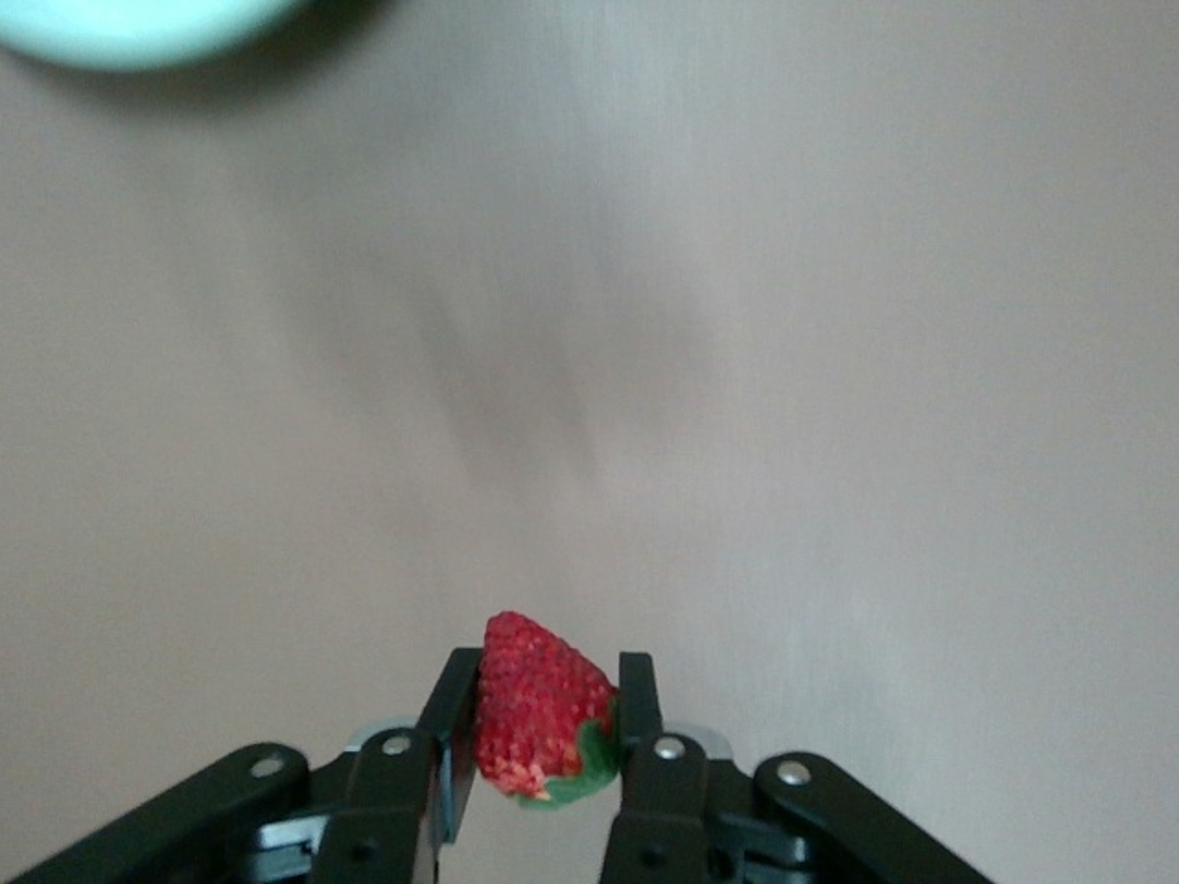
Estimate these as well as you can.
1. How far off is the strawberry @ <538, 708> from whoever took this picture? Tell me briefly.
Looking through the camera, the strawberry @ <538, 708> is about 13.2cm away.
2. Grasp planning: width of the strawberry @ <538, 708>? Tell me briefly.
Width-wise, the strawberry @ <538, 708> comes in at 2.6cm.
